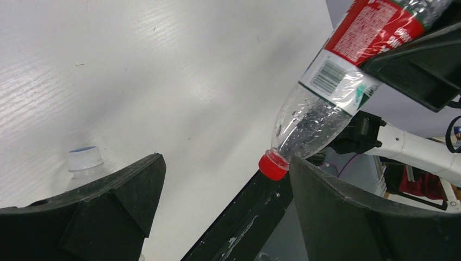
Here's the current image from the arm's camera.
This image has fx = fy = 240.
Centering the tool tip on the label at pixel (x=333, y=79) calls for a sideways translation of 0.091 m to the right.
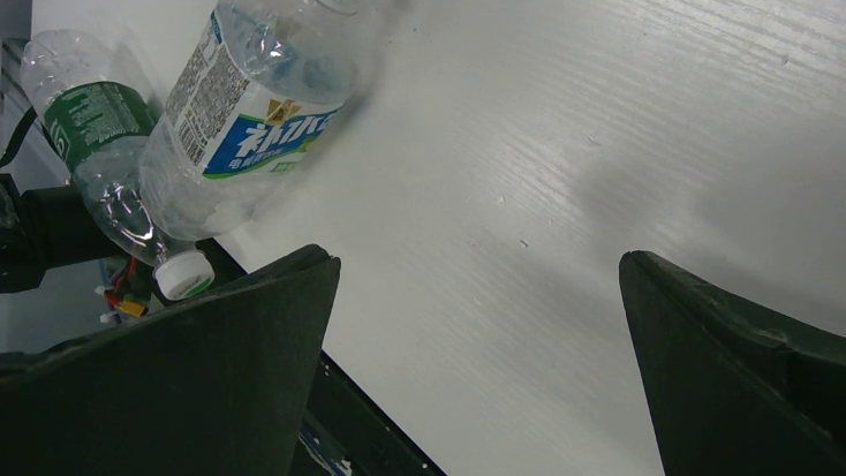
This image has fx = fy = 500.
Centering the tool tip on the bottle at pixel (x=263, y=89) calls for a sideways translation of 0.099 m to the left.
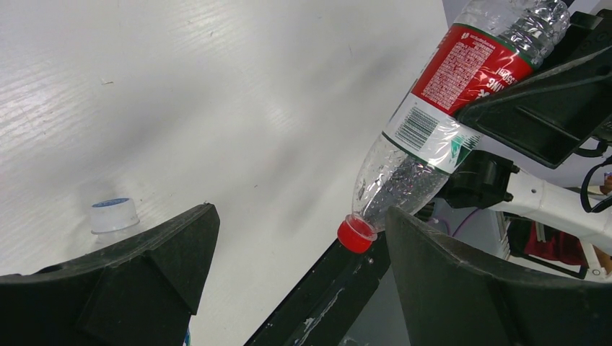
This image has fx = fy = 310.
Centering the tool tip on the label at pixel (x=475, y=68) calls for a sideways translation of 0.109 m to the right.
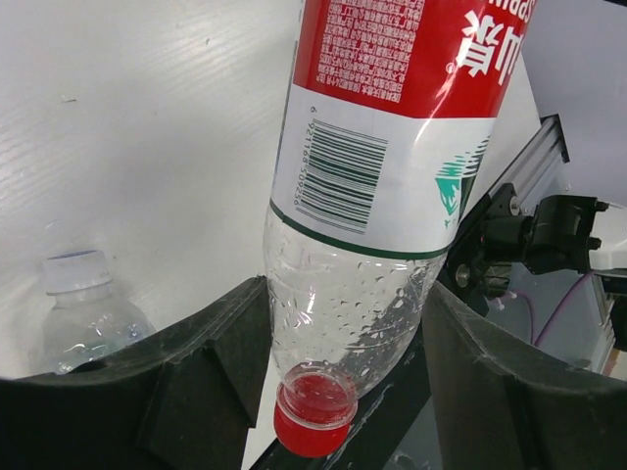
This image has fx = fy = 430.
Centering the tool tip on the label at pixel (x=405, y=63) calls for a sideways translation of 0.015 m to the right.
